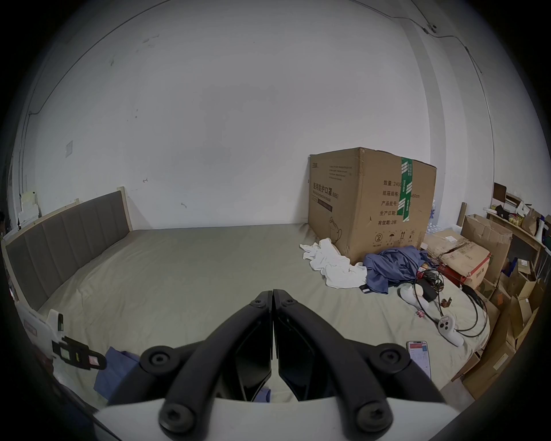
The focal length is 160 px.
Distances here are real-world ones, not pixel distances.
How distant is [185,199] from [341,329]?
119.1 cm

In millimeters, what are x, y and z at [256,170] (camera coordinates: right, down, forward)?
(-129, -343, 1068)

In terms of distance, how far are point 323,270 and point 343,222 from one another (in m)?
0.224

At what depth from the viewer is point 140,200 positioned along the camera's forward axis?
1.024 meters

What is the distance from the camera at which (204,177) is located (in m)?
1.044

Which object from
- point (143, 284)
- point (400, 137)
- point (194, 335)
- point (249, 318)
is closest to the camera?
point (249, 318)

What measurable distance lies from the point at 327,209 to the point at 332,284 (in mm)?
425

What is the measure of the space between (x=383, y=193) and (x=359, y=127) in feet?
2.594

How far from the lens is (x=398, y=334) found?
0.298 meters

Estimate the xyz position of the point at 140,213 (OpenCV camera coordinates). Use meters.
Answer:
(-1.131, -0.060, 1.056)

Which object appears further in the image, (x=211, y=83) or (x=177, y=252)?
(x=211, y=83)

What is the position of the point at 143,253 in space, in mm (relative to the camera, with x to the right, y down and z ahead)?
(-756, 184, 721)

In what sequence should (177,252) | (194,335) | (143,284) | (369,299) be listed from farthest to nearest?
(177,252)
(143,284)
(369,299)
(194,335)

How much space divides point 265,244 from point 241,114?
858 millimetres

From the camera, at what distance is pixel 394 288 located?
47.7 cm

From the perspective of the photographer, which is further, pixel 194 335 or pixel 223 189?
pixel 223 189

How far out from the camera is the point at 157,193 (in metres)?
1.030

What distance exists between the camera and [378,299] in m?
0.446

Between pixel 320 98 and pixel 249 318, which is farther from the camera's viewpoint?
pixel 320 98

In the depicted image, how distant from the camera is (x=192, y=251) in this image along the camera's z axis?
786mm

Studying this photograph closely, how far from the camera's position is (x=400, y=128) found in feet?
3.316

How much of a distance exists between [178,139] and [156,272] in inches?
35.07

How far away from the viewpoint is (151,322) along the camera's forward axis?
13.39 inches
